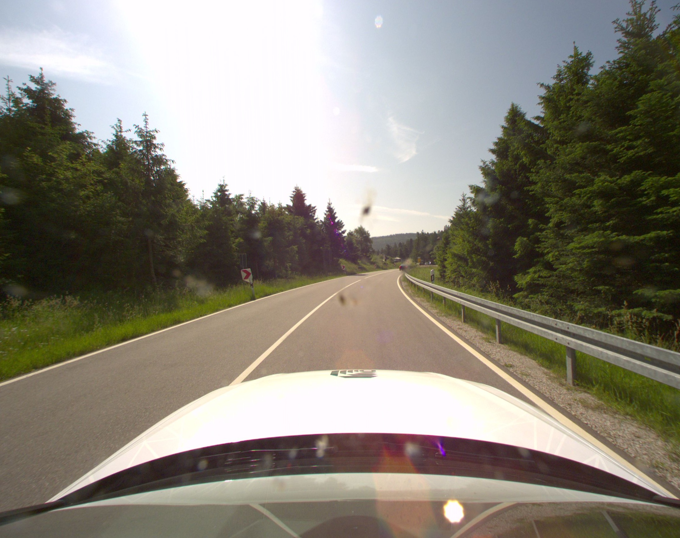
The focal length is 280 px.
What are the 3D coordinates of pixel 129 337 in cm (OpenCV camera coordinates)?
(-503, 162, 687)

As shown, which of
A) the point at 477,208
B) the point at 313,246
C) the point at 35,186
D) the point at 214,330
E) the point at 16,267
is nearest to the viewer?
the point at 214,330

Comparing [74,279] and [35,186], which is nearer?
[74,279]

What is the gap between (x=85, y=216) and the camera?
12729 millimetres

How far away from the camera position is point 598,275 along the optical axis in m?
8.17

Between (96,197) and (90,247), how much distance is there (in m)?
2.58

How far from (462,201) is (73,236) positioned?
33605 millimetres

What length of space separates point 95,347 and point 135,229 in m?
10.7

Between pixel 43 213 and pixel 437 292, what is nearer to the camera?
pixel 437 292

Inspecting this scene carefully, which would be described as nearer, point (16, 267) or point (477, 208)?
point (16, 267)

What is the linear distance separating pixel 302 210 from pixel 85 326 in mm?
39713

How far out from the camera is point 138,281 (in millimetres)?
14934

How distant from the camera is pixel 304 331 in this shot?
6485mm

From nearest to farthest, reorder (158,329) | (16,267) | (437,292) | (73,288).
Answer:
(158,329) < (437,292) < (16,267) < (73,288)

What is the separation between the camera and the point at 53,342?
20.3ft

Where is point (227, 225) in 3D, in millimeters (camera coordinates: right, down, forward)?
(-9525, -3688, 23953)

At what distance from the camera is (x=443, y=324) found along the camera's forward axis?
22.9 feet

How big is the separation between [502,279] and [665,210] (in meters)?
13.5

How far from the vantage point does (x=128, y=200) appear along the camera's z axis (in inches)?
656

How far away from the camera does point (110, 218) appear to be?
1405 cm

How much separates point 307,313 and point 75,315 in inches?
246

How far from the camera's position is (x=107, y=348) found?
5.93 metres

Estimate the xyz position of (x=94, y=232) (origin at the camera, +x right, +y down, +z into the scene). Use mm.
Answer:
(-10891, -1601, 12756)
